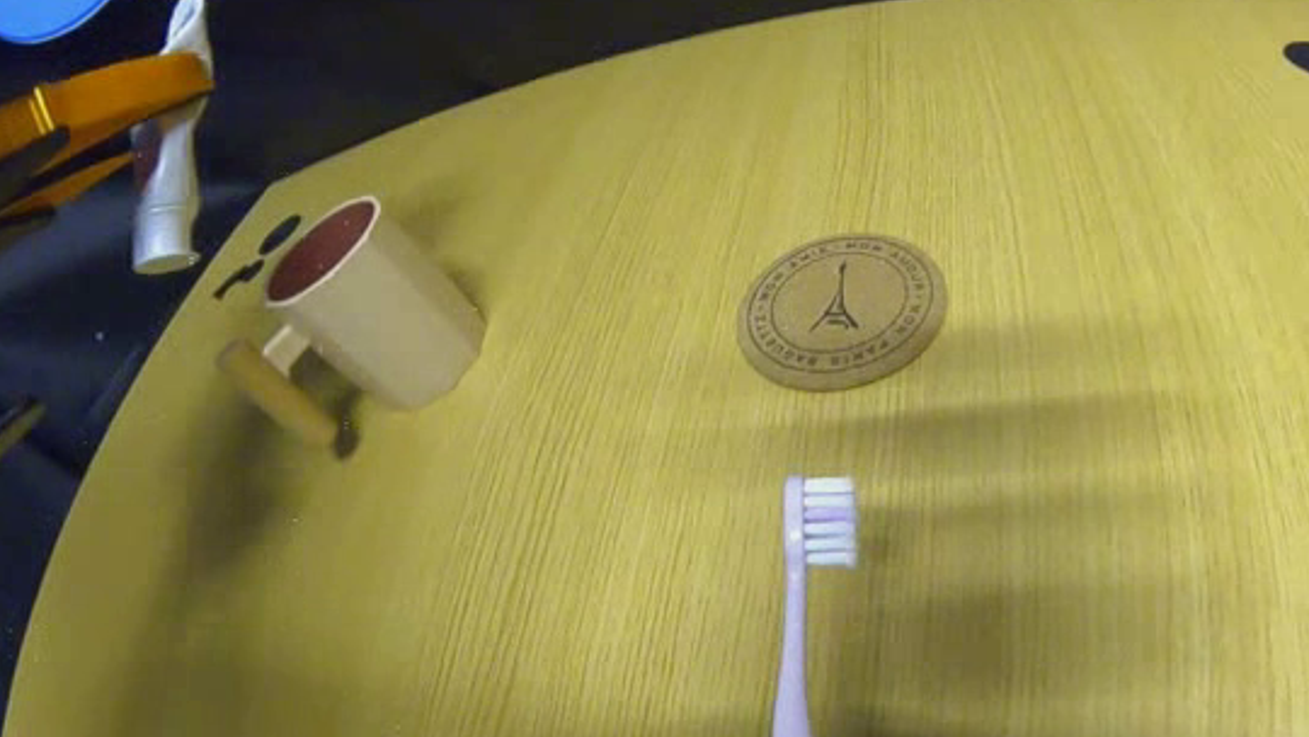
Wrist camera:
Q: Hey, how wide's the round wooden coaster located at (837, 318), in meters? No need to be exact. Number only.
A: 0.09
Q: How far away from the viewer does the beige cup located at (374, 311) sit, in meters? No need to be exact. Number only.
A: 0.33
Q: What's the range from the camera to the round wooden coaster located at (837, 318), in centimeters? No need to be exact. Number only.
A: 33
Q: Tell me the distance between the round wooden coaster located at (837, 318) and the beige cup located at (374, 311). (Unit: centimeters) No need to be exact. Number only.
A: 22
